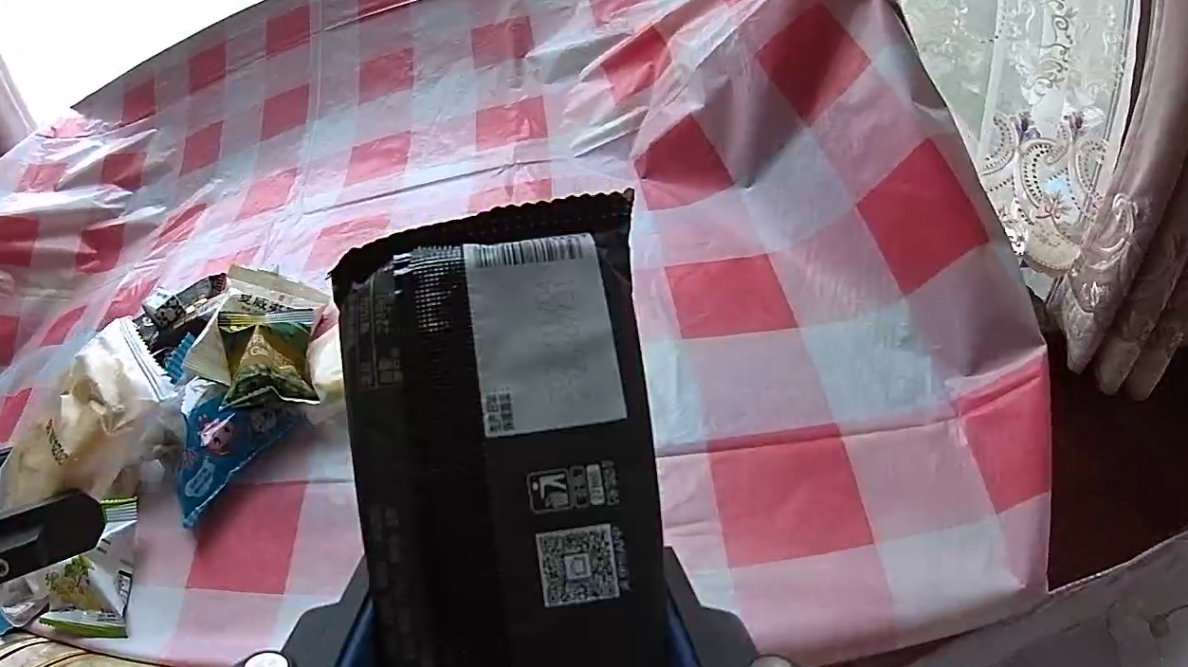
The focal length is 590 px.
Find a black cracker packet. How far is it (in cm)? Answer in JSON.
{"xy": [494, 372], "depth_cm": 9.8}
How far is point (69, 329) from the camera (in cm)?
42.5
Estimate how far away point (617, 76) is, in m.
0.38
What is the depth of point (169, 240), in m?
0.47
